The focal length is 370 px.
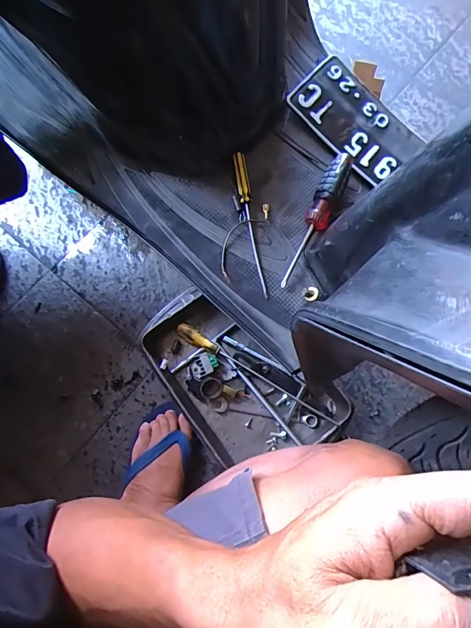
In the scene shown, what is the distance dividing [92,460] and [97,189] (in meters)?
0.47

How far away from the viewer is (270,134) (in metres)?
0.49

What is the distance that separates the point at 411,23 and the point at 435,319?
1.09 metres

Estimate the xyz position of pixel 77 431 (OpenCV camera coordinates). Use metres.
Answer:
(-0.286, 0.211, 0.672)

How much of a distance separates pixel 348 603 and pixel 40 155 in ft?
1.60

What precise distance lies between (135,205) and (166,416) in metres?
0.36

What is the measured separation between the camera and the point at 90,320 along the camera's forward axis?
28.99 inches

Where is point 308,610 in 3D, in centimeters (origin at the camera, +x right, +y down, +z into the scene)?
(2.6, 10.7, 13.4)

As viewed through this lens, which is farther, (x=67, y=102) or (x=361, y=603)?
(x=67, y=102)

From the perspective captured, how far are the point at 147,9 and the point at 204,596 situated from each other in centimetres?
41.8

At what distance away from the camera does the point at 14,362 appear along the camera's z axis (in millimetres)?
661

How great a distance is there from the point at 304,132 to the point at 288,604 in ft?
1.69

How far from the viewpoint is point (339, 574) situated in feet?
0.45

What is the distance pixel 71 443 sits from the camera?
0.67 m

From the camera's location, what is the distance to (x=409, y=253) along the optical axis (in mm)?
275

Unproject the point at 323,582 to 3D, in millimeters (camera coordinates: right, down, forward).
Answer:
(32, 98, 136)

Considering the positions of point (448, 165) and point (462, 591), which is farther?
point (448, 165)

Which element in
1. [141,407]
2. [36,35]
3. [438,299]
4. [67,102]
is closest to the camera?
[438,299]

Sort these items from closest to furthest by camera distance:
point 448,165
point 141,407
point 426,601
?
point 426,601, point 448,165, point 141,407

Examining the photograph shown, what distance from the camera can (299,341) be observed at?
32.0 centimetres

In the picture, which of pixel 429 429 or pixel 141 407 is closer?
pixel 429 429

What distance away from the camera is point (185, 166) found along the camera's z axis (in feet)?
1.49

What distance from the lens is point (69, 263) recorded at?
766mm
